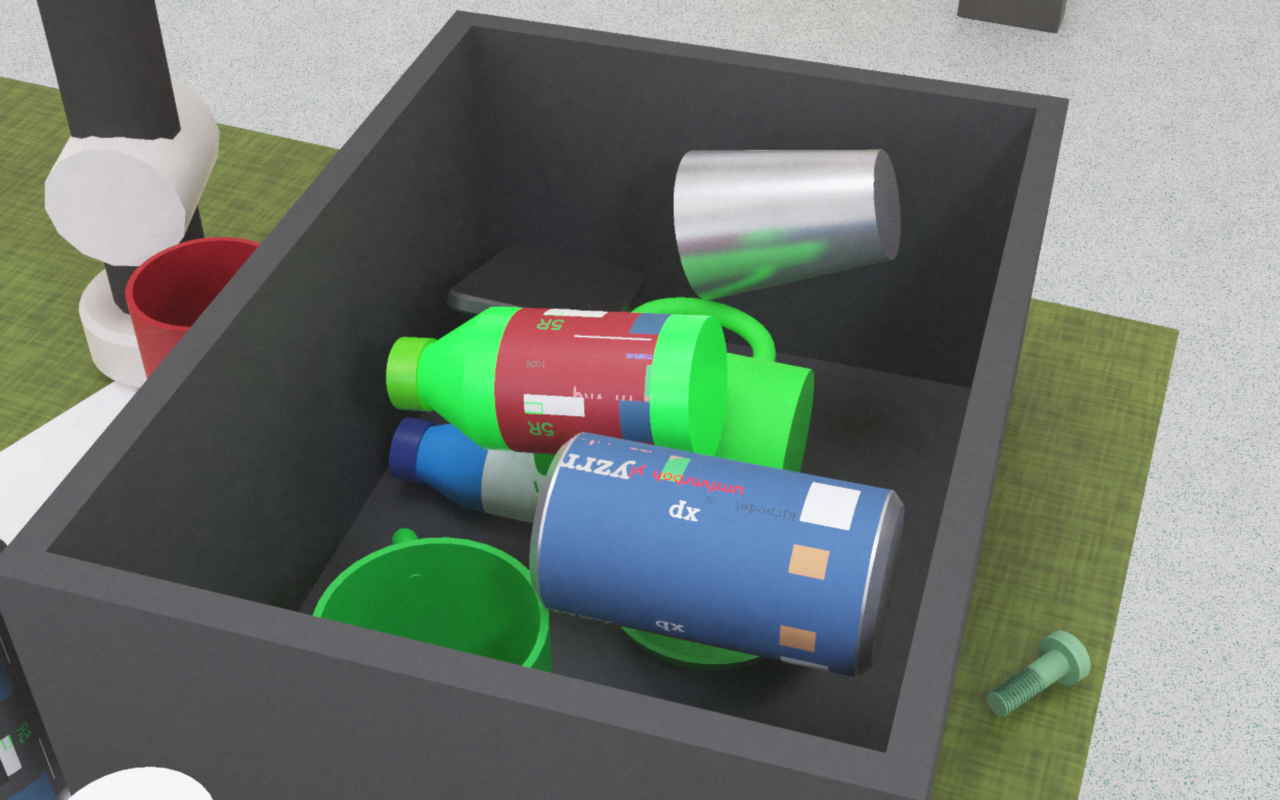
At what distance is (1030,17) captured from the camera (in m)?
2.454

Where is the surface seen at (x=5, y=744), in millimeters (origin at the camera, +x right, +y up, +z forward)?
(-239, -130, 613)

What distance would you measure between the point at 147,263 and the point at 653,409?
0.292 m

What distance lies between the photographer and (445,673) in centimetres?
48.5

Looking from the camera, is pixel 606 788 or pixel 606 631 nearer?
pixel 606 788

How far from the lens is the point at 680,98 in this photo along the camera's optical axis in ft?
2.579

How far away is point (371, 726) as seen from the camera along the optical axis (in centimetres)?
50.7

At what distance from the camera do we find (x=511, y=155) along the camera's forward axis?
2.748 ft

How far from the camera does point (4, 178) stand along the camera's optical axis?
3.298ft

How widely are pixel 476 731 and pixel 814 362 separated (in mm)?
413

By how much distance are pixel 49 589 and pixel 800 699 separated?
1.038ft

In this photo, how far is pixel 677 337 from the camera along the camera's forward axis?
0.615 m

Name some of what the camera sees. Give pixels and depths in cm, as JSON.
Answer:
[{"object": "bolt", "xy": [1043, 672], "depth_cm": 68.3}, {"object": "cup", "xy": [782, 216], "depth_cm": 70.0}]

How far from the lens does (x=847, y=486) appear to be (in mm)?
561

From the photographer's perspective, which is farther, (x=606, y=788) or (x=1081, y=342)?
(x=1081, y=342)

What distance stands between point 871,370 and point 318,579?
1.009 ft

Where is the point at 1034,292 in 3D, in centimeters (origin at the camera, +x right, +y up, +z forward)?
(47.6, 13.0, 196.2)

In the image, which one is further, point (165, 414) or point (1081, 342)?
point (1081, 342)
